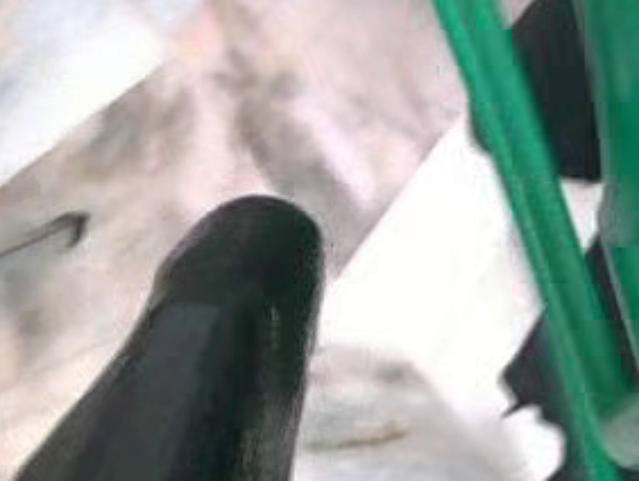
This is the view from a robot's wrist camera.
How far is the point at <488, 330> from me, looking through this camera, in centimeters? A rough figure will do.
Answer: 83
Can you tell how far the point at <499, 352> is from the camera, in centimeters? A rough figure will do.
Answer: 83
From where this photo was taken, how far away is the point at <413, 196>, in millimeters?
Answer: 891
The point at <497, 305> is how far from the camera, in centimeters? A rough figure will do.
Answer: 84
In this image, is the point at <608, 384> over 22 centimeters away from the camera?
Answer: no
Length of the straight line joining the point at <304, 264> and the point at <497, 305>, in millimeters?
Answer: 762
